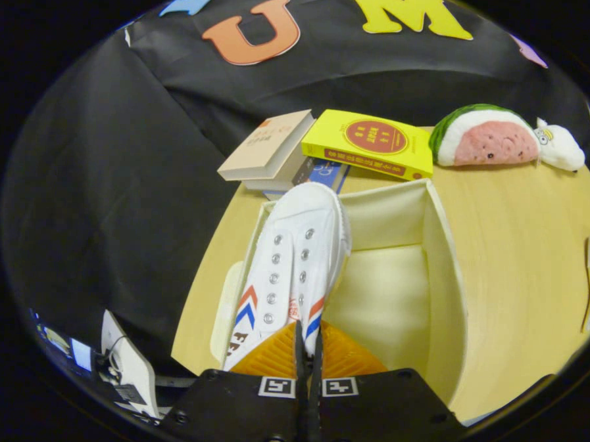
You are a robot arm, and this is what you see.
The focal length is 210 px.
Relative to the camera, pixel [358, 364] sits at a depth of 8 centimeters.
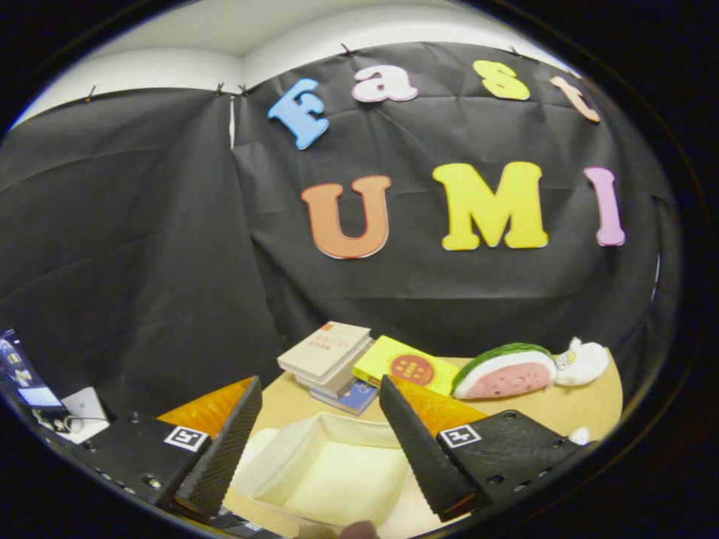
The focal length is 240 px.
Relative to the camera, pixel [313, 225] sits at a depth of 91 centimeters.
